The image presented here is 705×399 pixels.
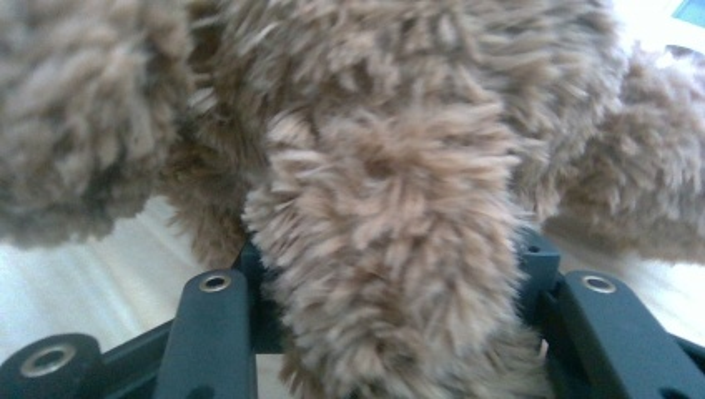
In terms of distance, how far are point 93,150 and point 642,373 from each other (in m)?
0.094

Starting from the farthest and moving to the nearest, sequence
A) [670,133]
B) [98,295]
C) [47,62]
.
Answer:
[98,295], [670,133], [47,62]

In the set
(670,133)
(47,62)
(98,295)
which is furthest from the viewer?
(98,295)

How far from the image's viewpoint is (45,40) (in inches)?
2.39

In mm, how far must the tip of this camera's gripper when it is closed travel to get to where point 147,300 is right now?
82

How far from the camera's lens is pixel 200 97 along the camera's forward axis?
0.077 meters

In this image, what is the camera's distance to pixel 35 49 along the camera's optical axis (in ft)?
0.199

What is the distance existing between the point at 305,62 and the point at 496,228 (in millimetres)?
47

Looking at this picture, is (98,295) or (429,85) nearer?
(429,85)

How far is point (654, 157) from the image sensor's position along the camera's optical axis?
0.090 meters

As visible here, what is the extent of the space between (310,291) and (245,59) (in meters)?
0.048

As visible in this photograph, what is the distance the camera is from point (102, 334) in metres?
0.110

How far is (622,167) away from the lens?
0.305 ft

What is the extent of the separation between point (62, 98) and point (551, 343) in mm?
100

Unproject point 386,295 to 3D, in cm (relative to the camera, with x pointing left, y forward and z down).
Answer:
(-0.6, 6.4, 1.7)

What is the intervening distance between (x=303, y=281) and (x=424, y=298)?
2.2cm

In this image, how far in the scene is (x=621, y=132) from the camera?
9.2 cm

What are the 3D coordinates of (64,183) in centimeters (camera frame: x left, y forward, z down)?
(5.2, 6.5, -0.3)

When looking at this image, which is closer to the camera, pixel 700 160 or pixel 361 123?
pixel 361 123

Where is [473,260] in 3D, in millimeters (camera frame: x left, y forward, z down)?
(-22, 65, 11)

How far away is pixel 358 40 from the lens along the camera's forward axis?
6.7 centimetres

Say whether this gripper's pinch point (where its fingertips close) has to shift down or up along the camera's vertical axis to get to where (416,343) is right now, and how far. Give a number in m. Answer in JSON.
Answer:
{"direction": "down", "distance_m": 0.019}

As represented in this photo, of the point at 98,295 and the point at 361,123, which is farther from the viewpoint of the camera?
the point at 98,295

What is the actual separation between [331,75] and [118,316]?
0.343 feet

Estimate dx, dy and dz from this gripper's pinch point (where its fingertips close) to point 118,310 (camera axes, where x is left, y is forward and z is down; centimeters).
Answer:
(8.4, 0.4, 2.9)

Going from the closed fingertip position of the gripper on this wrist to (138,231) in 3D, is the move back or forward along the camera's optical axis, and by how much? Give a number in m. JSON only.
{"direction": "forward", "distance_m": 0.023}

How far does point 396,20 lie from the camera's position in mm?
67
